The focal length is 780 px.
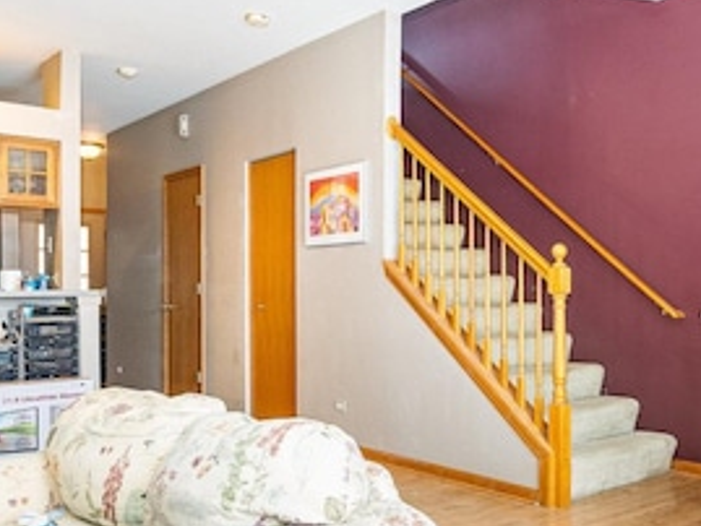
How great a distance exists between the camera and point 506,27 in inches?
226

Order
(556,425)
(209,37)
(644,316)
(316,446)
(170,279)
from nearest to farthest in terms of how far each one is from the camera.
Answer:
(316,446) < (556,425) < (644,316) < (209,37) < (170,279)

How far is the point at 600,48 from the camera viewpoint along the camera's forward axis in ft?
16.0

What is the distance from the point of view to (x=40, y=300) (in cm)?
563

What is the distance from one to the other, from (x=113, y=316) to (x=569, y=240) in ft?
16.7

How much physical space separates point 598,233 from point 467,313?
3.45ft

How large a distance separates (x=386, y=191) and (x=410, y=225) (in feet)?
1.04

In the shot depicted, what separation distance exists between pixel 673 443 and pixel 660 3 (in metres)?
2.61

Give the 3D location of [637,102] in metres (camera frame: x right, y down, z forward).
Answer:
(1.76, -0.99, 4.60)

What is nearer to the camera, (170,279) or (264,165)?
(264,165)

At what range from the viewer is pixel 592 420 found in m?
4.14

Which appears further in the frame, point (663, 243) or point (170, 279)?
point (170, 279)

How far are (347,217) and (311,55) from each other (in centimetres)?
125

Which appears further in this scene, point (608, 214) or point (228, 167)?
point (228, 167)

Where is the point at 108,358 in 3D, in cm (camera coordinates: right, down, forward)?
(-237, 99, 847)

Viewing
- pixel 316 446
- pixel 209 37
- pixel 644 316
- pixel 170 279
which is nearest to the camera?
pixel 316 446

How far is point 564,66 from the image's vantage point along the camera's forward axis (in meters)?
5.17

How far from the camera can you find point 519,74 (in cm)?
559

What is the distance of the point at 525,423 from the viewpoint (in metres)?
3.89

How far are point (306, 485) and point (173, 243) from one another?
5.87 m

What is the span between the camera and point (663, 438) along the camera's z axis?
4.18 metres

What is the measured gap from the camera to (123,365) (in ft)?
26.8

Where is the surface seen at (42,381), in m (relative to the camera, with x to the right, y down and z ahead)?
(-1.88, 0.76, 5.34)
